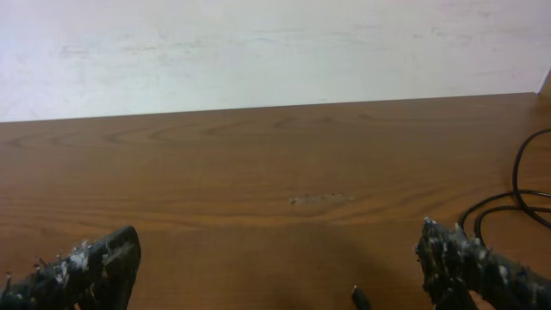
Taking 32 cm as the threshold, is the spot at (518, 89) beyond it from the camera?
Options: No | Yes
Yes
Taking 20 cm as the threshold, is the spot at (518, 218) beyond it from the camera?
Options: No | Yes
Yes
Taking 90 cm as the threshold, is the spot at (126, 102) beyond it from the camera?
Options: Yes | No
No
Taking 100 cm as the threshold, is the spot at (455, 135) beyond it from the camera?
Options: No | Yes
No
